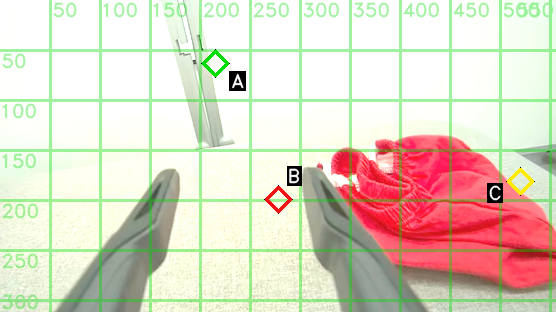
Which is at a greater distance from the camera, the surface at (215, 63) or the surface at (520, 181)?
The surface at (215, 63)
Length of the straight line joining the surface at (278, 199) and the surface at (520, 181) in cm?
About 24.8 centimeters
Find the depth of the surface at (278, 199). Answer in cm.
About 33.1 centimeters
